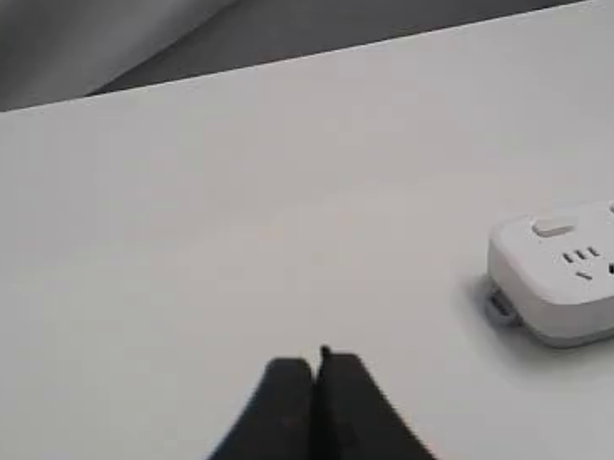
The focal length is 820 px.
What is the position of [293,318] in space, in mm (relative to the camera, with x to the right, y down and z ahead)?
(-7, 44, 404)

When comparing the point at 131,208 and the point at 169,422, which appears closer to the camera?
the point at 169,422

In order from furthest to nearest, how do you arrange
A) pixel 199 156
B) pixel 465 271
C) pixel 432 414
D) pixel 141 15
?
1. pixel 141 15
2. pixel 199 156
3. pixel 465 271
4. pixel 432 414

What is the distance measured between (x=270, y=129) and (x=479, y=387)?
0.273m

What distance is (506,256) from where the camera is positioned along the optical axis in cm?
37.6

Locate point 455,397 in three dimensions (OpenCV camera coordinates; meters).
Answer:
(0.064, 0.071, 0.352)

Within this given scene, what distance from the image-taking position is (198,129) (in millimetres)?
579

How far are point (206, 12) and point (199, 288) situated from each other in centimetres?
55.8

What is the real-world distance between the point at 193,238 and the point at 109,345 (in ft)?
0.298

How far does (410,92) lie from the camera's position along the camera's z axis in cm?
59.2

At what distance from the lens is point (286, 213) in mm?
481

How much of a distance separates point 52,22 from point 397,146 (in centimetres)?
48.3

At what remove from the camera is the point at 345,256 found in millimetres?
441

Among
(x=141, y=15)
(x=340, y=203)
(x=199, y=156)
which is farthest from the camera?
(x=141, y=15)

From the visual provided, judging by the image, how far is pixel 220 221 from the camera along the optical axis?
481 millimetres

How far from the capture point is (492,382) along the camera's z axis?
35.7cm

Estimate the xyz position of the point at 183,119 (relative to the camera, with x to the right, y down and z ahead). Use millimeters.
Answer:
(-89, -80, 594)

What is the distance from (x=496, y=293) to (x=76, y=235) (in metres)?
0.245

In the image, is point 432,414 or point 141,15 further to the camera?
point 141,15

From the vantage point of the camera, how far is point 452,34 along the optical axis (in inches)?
26.34

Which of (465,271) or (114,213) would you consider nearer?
(465,271)

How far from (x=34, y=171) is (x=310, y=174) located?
190mm

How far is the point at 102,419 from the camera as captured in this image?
365 mm
